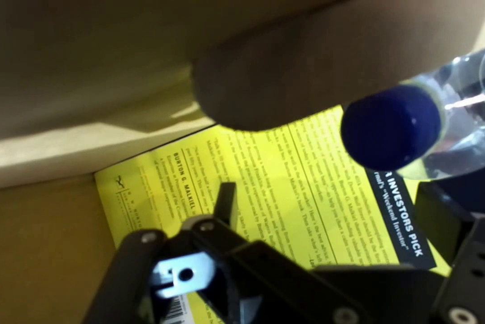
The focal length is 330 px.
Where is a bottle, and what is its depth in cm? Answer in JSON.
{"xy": [430, 129], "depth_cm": 10.3}
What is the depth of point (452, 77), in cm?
12.4
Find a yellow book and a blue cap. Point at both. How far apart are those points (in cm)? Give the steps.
Yellow book: at (327, 209), depth ≈ 20.7 cm
Blue cap: at (390, 128), depth ≈ 10.0 cm
Difference across the image ≈ 4.0 cm
Depth difference = 20.7 - 10.0 = 10.7 cm
Total distance = √(difference across the image² + depth difference²) = √(4.0² + 10.7²) = 11.4 cm
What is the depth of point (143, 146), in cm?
18.1
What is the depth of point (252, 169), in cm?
21.5
